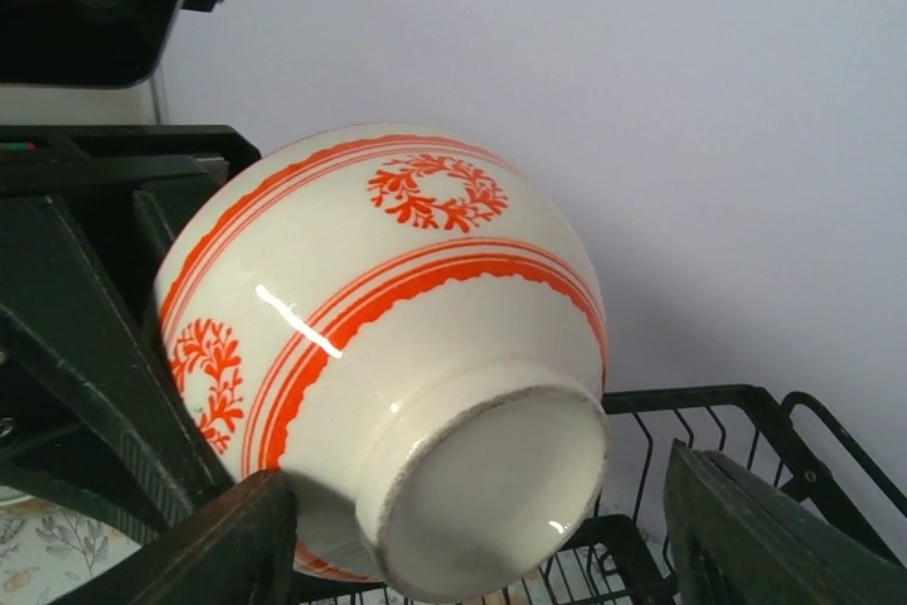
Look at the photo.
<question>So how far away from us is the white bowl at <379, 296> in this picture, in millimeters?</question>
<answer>87</answer>
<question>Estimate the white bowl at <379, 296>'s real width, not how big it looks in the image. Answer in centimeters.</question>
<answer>7.9</answer>
